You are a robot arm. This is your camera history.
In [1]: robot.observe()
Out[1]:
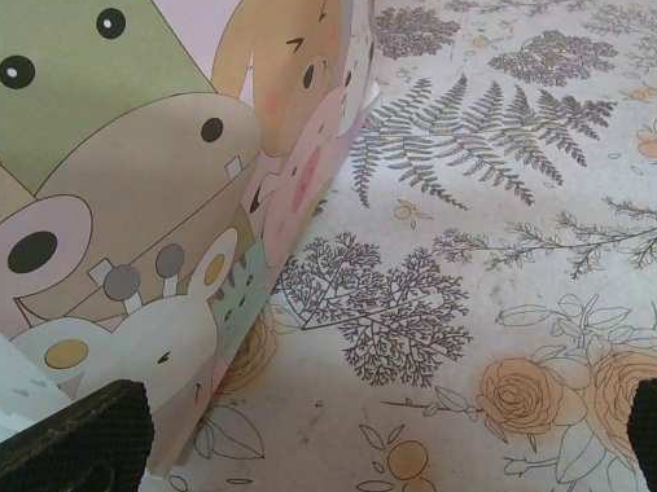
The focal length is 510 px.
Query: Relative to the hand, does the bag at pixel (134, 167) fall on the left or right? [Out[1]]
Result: Left, judging by the image.
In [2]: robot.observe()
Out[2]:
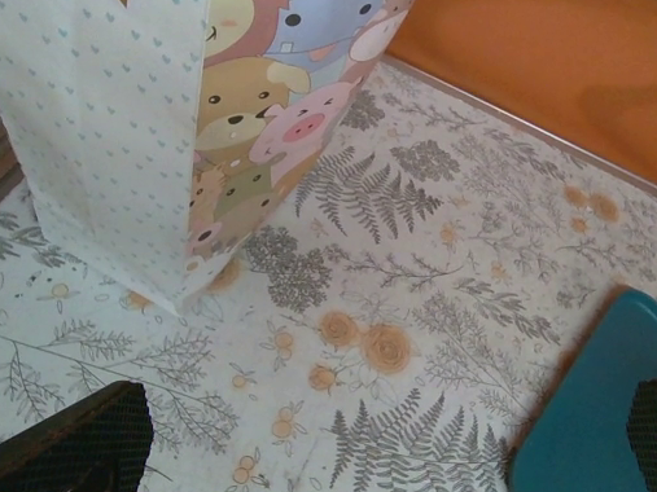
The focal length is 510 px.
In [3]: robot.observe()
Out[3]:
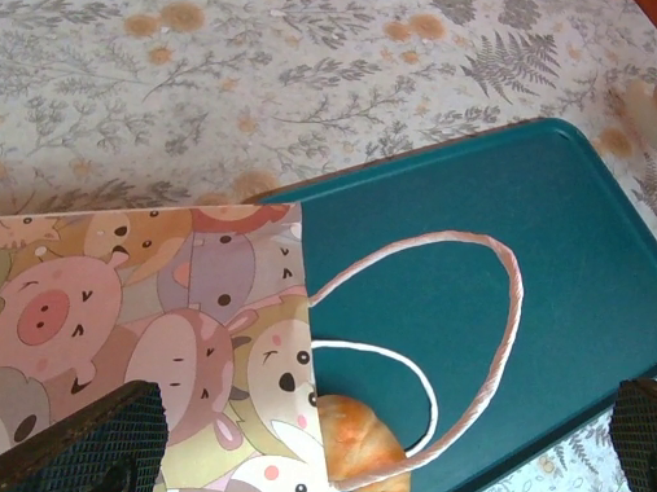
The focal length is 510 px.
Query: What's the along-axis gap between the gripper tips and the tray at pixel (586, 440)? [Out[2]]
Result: Roughly 21.9 cm ahead of the tips.
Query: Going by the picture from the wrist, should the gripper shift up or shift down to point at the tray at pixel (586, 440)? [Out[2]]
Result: Down, in the camera frame.
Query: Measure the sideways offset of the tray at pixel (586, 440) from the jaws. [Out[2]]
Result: Roughly 16.3 cm to the right for the tray at pixel (586, 440).
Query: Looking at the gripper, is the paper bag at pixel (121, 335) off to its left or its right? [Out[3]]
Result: I'm going with left.
